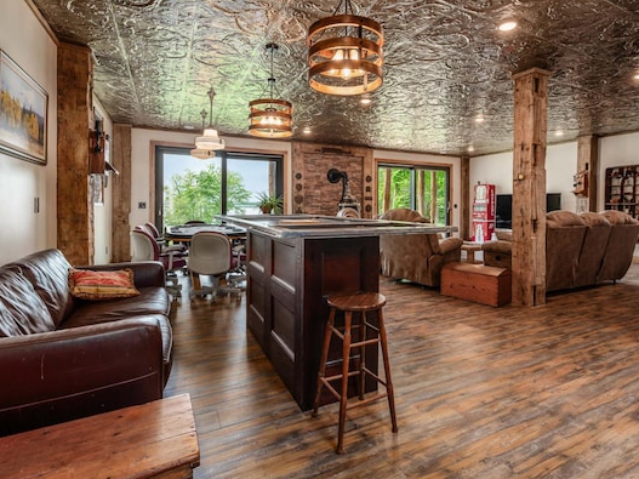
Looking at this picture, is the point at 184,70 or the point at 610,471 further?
the point at 184,70

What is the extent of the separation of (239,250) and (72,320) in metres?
2.97

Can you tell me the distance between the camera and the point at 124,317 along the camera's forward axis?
2421 mm

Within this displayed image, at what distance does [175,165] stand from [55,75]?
15.3 ft

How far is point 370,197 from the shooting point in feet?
33.5

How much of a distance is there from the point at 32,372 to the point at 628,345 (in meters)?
4.03

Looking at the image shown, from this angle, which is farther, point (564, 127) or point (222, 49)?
point (564, 127)

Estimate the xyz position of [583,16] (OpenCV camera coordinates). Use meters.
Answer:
(2.31, -1.95, 3.21)

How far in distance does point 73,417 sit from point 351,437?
124 cm

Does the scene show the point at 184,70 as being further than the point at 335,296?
Yes

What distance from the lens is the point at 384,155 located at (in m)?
10.4

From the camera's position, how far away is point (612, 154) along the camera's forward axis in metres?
8.10

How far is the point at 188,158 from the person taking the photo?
28.2 ft

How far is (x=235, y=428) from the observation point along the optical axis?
6.61ft

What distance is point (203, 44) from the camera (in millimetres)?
3963

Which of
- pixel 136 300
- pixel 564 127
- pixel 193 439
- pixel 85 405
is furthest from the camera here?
pixel 564 127

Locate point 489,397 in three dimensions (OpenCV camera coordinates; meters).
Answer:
(1.06, 0.98, 2.29)

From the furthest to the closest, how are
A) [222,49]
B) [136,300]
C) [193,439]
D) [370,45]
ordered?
1. [222,49]
2. [136,300]
3. [370,45]
4. [193,439]

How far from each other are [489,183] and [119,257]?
32.2 ft

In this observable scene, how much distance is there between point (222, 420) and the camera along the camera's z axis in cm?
210

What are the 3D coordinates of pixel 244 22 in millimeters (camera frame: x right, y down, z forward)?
(-672, -1957, 3455)

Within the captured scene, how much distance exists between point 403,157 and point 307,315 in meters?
9.34

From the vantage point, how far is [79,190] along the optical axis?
3.93 m
